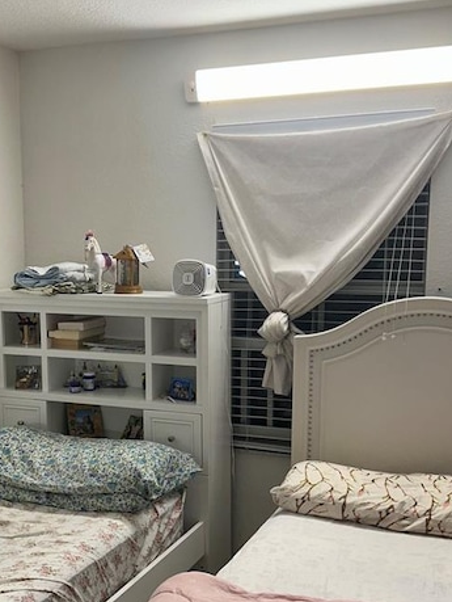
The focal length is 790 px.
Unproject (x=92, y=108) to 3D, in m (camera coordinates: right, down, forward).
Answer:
(-0.63, -0.91, 3.75)

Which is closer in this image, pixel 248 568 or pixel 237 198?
pixel 248 568

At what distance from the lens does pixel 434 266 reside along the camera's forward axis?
130 inches

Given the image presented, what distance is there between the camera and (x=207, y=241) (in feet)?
11.9

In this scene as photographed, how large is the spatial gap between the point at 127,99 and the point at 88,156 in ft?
1.08

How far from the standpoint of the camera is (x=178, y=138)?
143 inches

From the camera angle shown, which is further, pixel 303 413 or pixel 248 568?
pixel 303 413

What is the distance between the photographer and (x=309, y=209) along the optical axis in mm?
3415

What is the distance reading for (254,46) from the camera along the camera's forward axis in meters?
3.49

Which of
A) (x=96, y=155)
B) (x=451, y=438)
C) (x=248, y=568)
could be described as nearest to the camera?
(x=248, y=568)

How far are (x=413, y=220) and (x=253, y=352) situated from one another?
2.96 ft

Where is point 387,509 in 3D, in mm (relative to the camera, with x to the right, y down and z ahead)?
(578, 750, 2814)

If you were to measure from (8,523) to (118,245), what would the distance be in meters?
1.46

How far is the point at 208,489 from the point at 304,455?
44cm

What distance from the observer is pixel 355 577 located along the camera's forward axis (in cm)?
238

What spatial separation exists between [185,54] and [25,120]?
2.86 feet

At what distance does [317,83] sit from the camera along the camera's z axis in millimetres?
3349

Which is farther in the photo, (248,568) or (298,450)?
(298,450)

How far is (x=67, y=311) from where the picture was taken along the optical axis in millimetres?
3446

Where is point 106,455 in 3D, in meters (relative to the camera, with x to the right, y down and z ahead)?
(-0.47, 0.61, 3.05)

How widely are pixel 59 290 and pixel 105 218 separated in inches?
18.6

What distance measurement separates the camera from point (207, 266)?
337 cm

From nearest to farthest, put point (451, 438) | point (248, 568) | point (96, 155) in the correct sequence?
point (248, 568)
point (451, 438)
point (96, 155)
